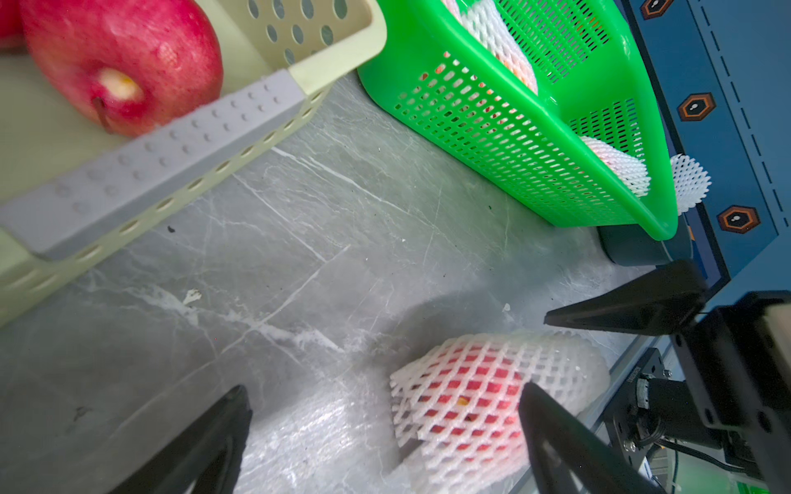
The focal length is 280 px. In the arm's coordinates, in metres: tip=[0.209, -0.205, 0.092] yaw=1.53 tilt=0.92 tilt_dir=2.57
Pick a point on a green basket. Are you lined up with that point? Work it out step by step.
Green basket: pixel (435, 79)
Spot straight below the gripper: (312, 372)
Offset right in the picture ~ 0.045 m
Offset up in the picture ~ 0.163 m
Picture right, in the arm's axes = (cos(yaw), sin(yaw)) = (cos(1.53), sin(1.53)) = (0.041, 0.999)
Picture up, in the arm's axes = (-sin(yaw), cos(yaw)) = (-0.999, 0.041)
Move = offset right * picture right + offset up * picture up = 0.045 * (0.041, 0.999) + 0.163 * (-0.999, 0.041) = (-0.161, 0.052) m
Goal = tip + move = (0.209, -0.205) + (-0.161, 0.052) = (0.048, -0.153) m
Length of the move = sqrt((-0.161)**2 + 0.052**2) = 0.169 m
Lined up (within 0.02 m)? 0.169 >= 0.02, so no
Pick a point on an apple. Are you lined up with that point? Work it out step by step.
Apple: pixel (130, 59)
Spot straight below the gripper: (312, 372)
Offset right in the picture ~ -0.090 m
Offset up in the picture ~ 0.106 m
Picture right, in the arm's axes = (cos(yaw), sin(yaw)) = (cos(1.53), sin(1.53)) = (0.041, 0.999)
Picture up, in the arm's axes = (-sin(yaw), cos(yaw)) = (-0.999, 0.041)
Move = offset right * picture right + offset up * picture up = -0.090 * (0.041, 0.999) + 0.106 * (-0.999, 0.041) = (-0.110, -0.086) m
Goal = tip + move = (0.209, -0.205) + (-0.110, -0.086) = (0.099, -0.291) m
Length of the move = sqrt((-0.110)**2 + (-0.086)**2) = 0.140 m
Lined up (within 0.02 m)? 0.140 >= 0.02, so no
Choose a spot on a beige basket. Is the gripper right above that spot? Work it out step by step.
Beige basket: pixel (267, 31)
Spot straight below the gripper: (312, 372)
Offset right in the picture ~ -0.047 m
Offset up in the picture ~ 0.179 m
Picture right, in the arm's axes = (cos(yaw), sin(yaw)) = (cos(1.53), sin(1.53)) = (0.041, 0.999)
Picture up, in the arm's axes = (-sin(yaw), cos(yaw)) = (-0.999, 0.041)
Move = offset right * picture right + offset up * picture up = -0.047 * (0.041, 0.999) + 0.179 * (-0.999, 0.041) = (-0.181, -0.040) m
Goal = tip + move = (0.209, -0.205) + (-0.181, -0.040) = (0.028, -0.245) m
Length of the move = sqrt((-0.181)**2 + (-0.040)**2) = 0.185 m
Lined up (within 0.02 m)? 0.185 >= 0.02, so no
